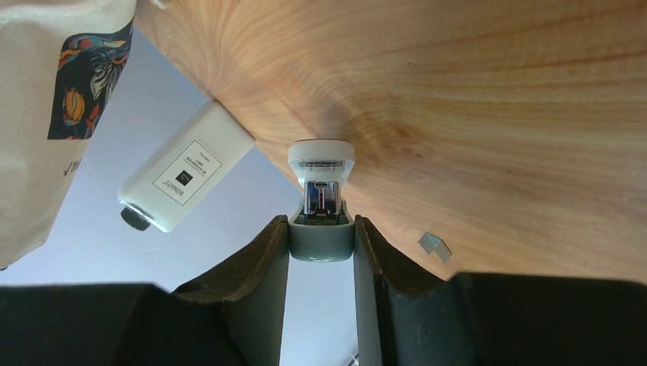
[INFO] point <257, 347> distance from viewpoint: 8 centimeters.
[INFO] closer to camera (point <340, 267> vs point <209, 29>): Point <209, 29>.
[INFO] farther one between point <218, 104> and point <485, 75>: Point <218, 104>.
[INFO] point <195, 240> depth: 57 centimeters.
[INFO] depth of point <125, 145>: 50 centimeters.
